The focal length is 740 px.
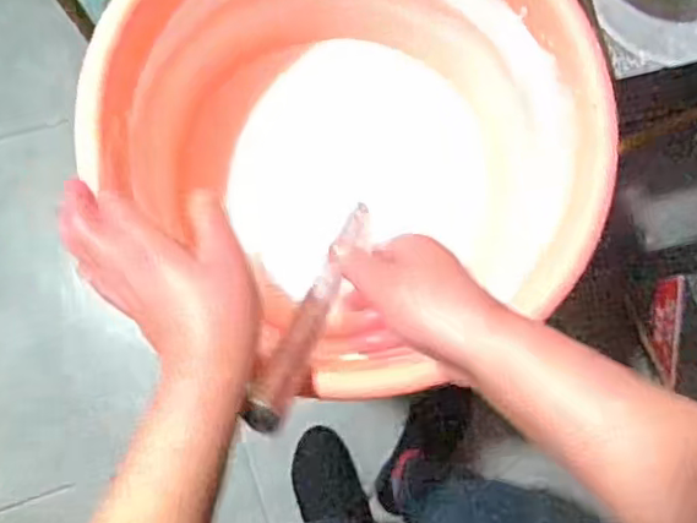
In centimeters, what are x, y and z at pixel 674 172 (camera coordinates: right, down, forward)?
(53.2, -14.6, 119.9)

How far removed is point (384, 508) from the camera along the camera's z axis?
3.990 feet

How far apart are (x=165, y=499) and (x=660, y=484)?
23.7cm

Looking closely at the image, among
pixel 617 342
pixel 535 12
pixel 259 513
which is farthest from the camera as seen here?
pixel 617 342

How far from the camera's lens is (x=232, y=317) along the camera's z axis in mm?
421

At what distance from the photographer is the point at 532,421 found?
0.380 meters

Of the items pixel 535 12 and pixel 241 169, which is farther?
pixel 241 169

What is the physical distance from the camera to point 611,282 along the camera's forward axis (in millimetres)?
1316

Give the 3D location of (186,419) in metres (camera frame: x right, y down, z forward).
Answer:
(-0.086, 0.084, 0.401)

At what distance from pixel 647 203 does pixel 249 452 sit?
780mm

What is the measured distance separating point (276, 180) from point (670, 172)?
76.2 cm

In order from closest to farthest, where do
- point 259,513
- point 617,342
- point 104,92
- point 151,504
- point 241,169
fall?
point 151,504, point 104,92, point 241,169, point 259,513, point 617,342

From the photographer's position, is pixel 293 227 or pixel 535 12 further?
pixel 293 227

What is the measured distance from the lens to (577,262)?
524 millimetres

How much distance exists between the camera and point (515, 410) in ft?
1.268

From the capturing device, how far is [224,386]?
41.2 centimetres

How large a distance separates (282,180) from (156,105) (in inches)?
6.82

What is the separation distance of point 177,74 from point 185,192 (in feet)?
0.438

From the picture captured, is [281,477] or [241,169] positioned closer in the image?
[241,169]

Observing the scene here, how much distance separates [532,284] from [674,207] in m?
0.800

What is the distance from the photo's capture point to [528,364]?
15.20 inches

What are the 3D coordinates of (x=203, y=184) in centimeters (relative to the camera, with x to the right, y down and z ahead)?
(-14.4, -7.7, 73.6)

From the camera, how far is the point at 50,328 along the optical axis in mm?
1391
